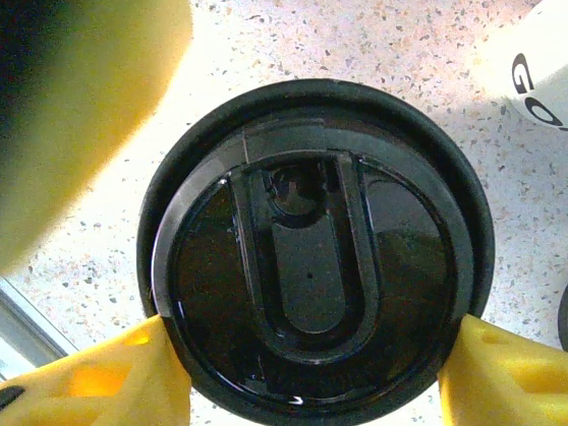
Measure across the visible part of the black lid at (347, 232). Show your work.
Physical size ~ 7.6 cm
Endpoints: (173, 343), (464, 159)
Size in pixels = sqrt((464 - 173)**2 + (343 - 159)**2) = 344 px
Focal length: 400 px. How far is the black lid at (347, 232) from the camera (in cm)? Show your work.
Distance from the camera = focal length * physical size / size in pixels = 400 * 7.6 / 344 = 8.8 cm
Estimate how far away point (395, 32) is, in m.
0.197
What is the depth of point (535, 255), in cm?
21.1
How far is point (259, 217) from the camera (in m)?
0.081
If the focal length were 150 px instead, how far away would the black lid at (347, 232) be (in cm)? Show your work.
Distance from the camera = focal length * physical size / size in pixels = 150 * 7.6 / 344 = 3.3 cm
